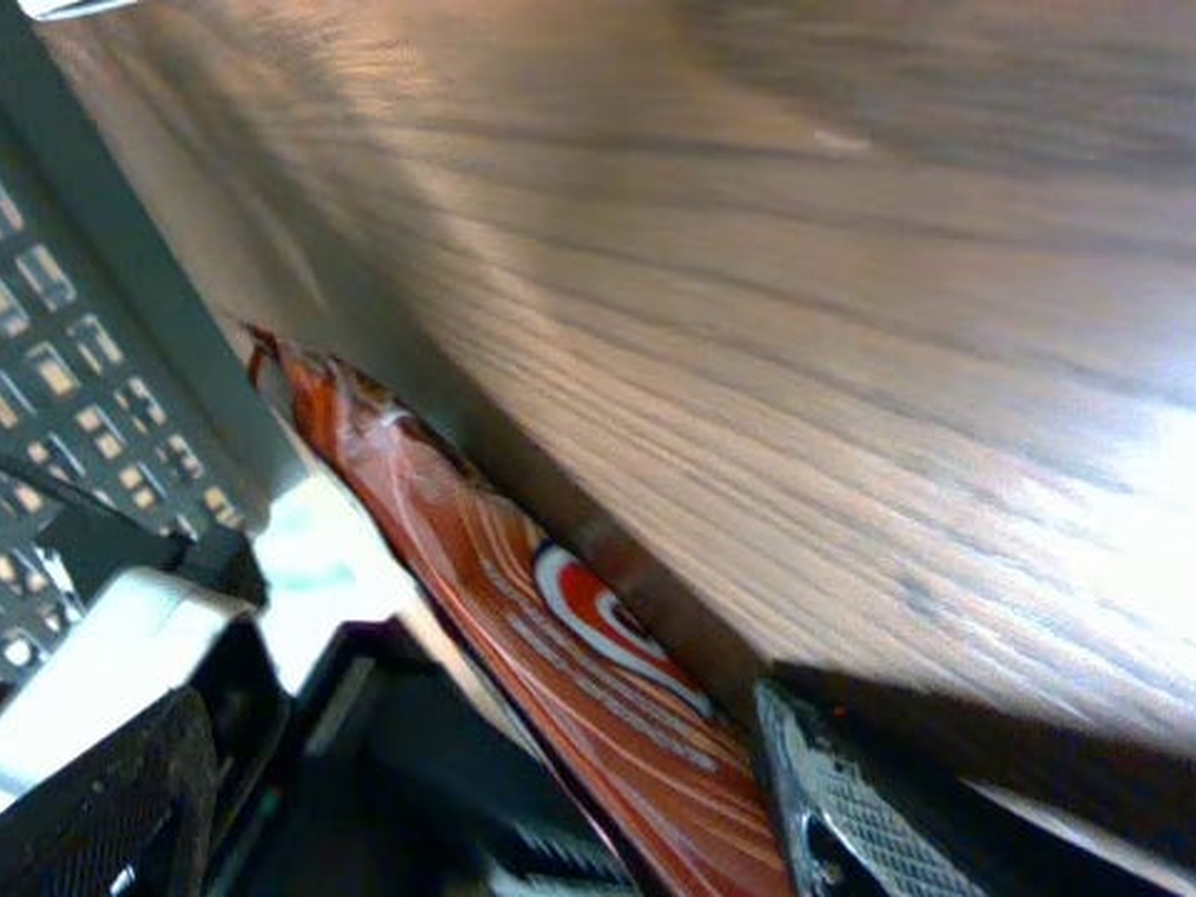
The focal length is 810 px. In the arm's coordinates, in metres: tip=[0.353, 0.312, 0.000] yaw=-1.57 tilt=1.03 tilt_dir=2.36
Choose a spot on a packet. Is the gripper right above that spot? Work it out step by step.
Packet: at (569, 651)
Spot straight below the gripper: (658, 590)
Offset right in the picture ≈ -0.003 m
Offset up in the picture ≈ -0.010 m
Picture right, in the arm's axes = (cos(yaw), sin(yaw)) = (cos(-1.57), sin(-1.57)) = (0.001, -1.000)
Picture up, in the arm's axes = (-sin(yaw), cos(yaw)) = (1.000, 0.001)
Move = offset right * picture right + offset up * picture up = -0.003 * (0.001, -1.000) + (-0.010) * (1.000, 0.001) = (-0.010, 0.003) m
Goal = tip + move = (0.353, 0.312) + (-0.010, 0.003) = (0.343, 0.315) m
Distance to move = sqrt((-0.010)^2 + 0.003^2) = 0.010 m
Lined up (within 0.02 m)? 0.010 < 0.02, so yes
